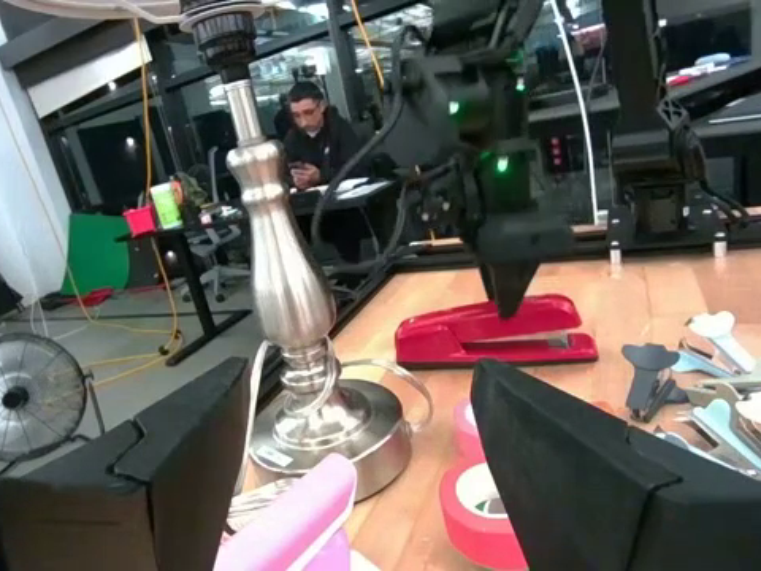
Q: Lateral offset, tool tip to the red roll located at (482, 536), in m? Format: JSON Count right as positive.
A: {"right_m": 0.079}
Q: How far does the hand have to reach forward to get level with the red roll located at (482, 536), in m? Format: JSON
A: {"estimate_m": 0.111}
